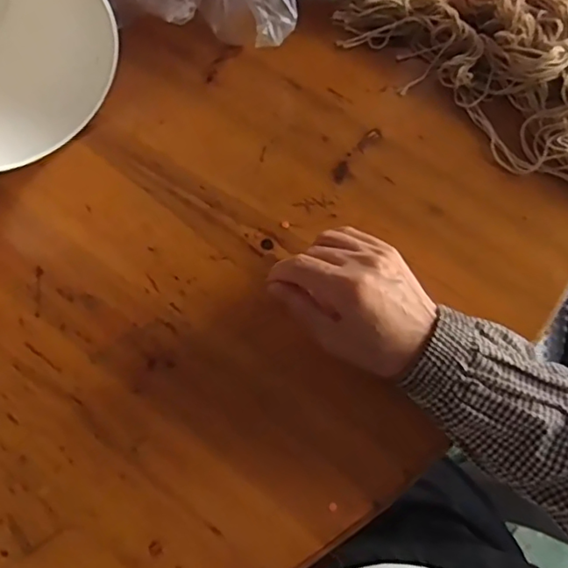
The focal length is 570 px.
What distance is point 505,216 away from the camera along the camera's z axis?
43.4 centimetres

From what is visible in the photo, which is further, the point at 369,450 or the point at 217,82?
the point at 217,82

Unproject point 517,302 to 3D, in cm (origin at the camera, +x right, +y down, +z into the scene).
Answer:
(17.0, 1.2, 40.9)

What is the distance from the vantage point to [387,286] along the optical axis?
0.346 m

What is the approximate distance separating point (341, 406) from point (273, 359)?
0.056 meters

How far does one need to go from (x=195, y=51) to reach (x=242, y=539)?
1.243ft

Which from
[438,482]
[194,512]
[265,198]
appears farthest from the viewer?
[438,482]

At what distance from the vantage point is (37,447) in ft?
1.253

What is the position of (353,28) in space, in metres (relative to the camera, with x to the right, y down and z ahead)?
(0.063, -0.232, 0.489)

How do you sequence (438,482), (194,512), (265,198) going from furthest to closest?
1. (438,482)
2. (265,198)
3. (194,512)

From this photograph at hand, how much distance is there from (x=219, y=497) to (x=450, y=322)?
18.4 centimetres

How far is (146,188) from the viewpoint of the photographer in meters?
0.443

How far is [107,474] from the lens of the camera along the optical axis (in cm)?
37.6

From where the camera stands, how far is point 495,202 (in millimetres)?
437

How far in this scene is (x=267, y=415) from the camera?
38.8 centimetres

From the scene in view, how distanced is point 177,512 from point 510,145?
370 mm

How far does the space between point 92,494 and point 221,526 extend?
0.083 m

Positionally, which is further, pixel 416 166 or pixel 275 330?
pixel 416 166

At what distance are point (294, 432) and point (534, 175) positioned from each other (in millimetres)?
277

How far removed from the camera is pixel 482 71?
46.8 cm

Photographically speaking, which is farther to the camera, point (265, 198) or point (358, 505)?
point (265, 198)

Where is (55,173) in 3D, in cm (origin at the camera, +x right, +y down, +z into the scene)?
(-18.0, -8.9, 44.6)

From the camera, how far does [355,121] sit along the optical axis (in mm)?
465
